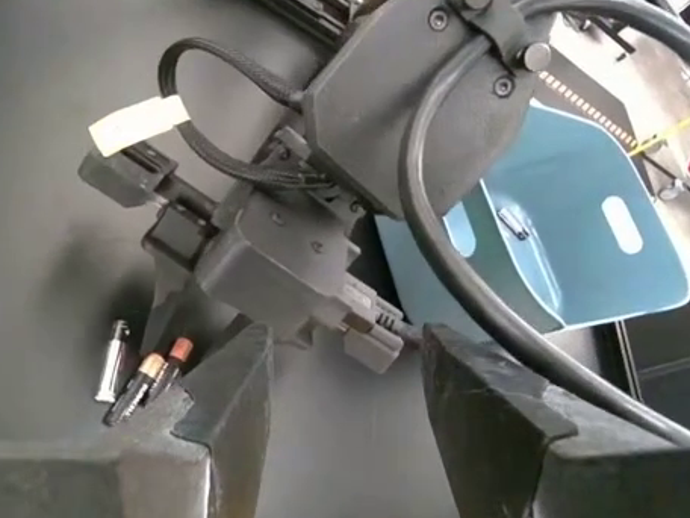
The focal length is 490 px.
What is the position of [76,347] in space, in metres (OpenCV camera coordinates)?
(-0.142, 0.047, 0.245)

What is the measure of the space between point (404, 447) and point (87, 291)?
233 mm

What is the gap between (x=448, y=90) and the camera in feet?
0.427

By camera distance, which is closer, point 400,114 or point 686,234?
point 400,114

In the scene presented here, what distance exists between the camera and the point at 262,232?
0.179 meters

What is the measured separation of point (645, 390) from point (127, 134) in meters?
1.507

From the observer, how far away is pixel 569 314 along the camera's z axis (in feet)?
1.762

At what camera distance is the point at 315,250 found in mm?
187

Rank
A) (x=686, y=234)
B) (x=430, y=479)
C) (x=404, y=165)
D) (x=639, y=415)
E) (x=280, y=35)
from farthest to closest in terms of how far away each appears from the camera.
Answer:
(x=686, y=234), (x=280, y=35), (x=430, y=479), (x=404, y=165), (x=639, y=415)

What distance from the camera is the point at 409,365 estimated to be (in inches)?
15.03

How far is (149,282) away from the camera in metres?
0.286

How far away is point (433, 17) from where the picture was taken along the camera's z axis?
0.131m

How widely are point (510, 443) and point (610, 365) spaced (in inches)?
22.83

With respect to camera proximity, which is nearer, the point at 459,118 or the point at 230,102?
the point at 459,118

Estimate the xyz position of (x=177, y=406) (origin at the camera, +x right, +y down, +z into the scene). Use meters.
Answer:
(-0.023, 0.020, 0.066)

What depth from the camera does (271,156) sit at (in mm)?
207

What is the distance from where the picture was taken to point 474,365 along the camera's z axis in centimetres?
8.5

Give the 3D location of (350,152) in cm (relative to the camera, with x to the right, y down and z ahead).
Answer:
(0.1, -3.1, 14.2)

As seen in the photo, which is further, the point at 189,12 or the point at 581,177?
the point at 581,177

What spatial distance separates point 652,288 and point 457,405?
1.573ft

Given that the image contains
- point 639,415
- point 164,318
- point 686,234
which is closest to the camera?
point 639,415

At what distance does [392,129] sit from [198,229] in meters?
0.109

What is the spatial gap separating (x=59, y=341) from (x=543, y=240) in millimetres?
504
